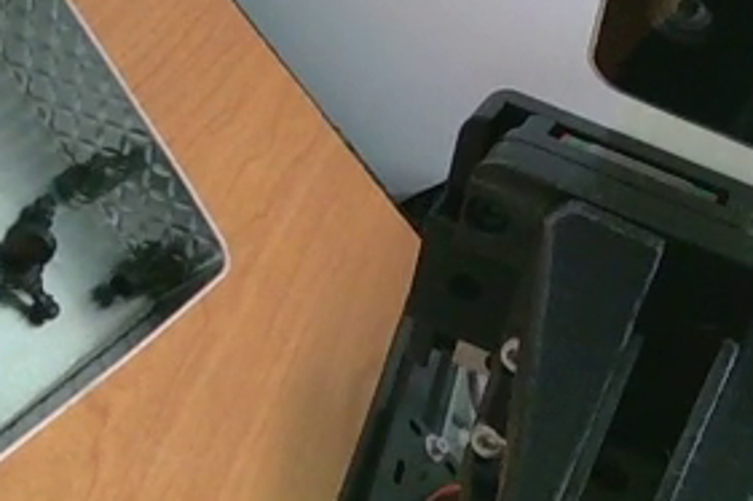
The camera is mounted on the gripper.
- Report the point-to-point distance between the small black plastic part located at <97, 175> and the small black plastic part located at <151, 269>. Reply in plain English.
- The small black plastic part located at <97, 175> and the small black plastic part located at <151, 269> are 46 millimeters apart.
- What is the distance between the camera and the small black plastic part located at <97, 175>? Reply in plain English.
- The distance from the camera to the small black plastic part located at <97, 175> comes out to 451 millimeters.
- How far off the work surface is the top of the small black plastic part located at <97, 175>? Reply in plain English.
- Measured up from the work surface, the highest point of the small black plastic part located at <97, 175> is at 34 millimeters.
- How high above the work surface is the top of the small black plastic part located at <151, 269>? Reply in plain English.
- The top of the small black plastic part located at <151, 269> is 24 millimeters above the work surface.
